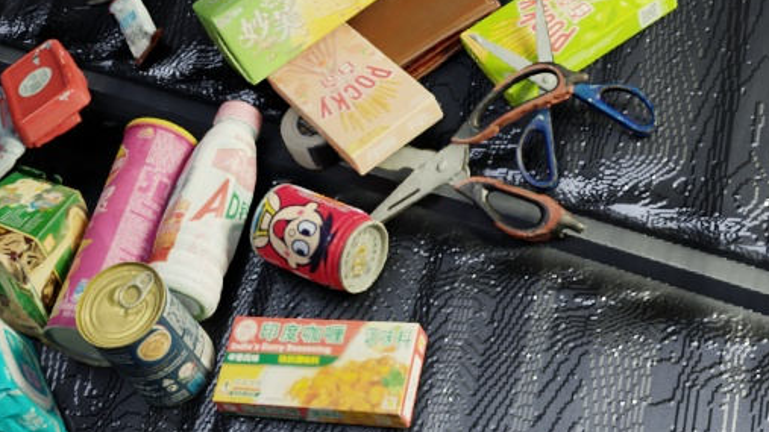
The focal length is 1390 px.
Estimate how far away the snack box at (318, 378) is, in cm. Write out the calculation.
Opposite edges: (221, 361), (420, 376)
Real span across the line of sight ≈ 15.3 cm
Span in pixels = sqrt((420 - 221)^2 + (376 - 361)^2) = 200 px
Depth = focal length * real span / span in pixels = 1390 * 15.3 / 200 = 106.3 cm
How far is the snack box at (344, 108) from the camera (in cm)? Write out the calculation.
Opposite edges: (307, 48), (405, 146)
Real span across the line of sight ≈ 11.6 cm
Span in pixels = sqrt((405 - 307)^2 + (146 - 48)^2) = 139 px
Depth = focal length * real span / span in pixels = 1390 * 11.6 / 139 = 116.0 cm
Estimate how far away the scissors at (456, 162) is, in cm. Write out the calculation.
Opposite edges: (370, 219), (577, 221)
Real span across the line of sight ≈ 16.5 cm
Span in pixels = sqrt((577 - 370)^2 + (221 - 219)^2) = 207 px
Depth = focal length * real span / span in pixels = 1390 * 16.5 / 207 = 110.8 cm
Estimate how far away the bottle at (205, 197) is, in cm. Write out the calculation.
Opposite edges: (247, 102), (181, 303)
Real span across the line of sight ≈ 17.9 cm
Span in pixels = sqrt((247 - 181)^2 + (303 - 102)^2) = 212 px
Depth = focal length * real span / span in pixels = 1390 * 17.9 / 212 = 117.4 cm
